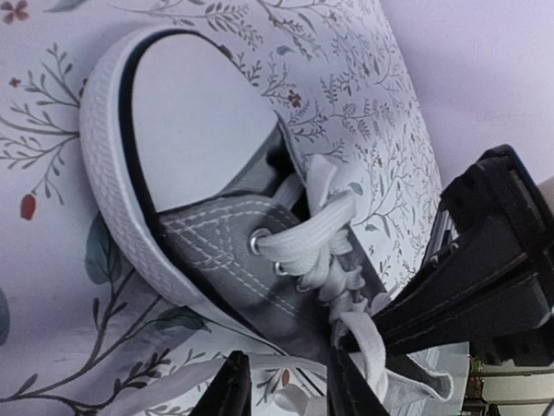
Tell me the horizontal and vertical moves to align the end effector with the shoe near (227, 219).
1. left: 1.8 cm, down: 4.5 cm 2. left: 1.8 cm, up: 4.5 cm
2. left: 1.8 cm, up: 4.5 cm
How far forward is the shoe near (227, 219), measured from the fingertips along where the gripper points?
1.6 cm.
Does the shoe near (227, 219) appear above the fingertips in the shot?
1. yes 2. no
1. yes
